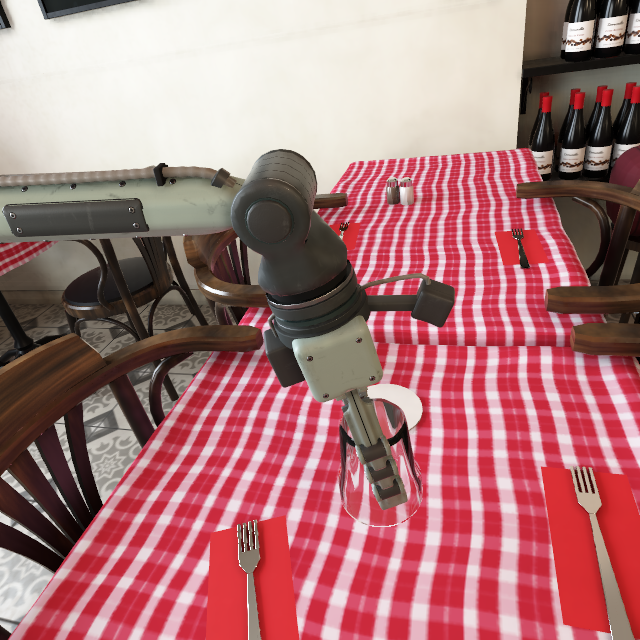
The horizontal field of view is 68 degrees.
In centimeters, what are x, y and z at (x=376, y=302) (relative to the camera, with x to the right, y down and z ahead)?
(3.9, -1.2, 32.8)

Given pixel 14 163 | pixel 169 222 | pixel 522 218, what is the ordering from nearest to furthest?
1. pixel 169 222
2. pixel 522 218
3. pixel 14 163

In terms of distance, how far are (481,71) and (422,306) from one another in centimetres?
166.9

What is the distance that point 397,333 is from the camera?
0.80 metres

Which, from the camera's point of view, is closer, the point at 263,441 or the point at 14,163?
the point at 263,441

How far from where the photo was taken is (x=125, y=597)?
18.84 inches

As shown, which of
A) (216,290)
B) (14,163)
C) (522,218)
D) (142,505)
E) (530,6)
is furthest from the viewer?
(14,163)

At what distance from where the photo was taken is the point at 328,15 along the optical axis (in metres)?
1.68

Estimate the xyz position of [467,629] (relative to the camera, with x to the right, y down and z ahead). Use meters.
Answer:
(0.128, 0.268, 0.409)

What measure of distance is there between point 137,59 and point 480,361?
1.93 m

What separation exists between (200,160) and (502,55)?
1.27 m

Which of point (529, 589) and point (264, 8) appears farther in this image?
point (264, 8)

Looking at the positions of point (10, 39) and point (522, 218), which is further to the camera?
point (10, 39)

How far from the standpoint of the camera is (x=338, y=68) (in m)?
1.77

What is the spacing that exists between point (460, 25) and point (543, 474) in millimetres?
1606

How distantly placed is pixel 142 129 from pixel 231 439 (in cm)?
188.3

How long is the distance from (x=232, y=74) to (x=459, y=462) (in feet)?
5.95

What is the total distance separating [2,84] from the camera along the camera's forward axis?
2.14m

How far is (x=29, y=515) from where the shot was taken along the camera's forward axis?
25.88 inches

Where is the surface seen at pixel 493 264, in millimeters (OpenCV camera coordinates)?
(350, -112, 956)

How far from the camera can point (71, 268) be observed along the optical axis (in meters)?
2.65

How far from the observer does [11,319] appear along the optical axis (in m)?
2.11

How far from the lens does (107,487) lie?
155.2 cm
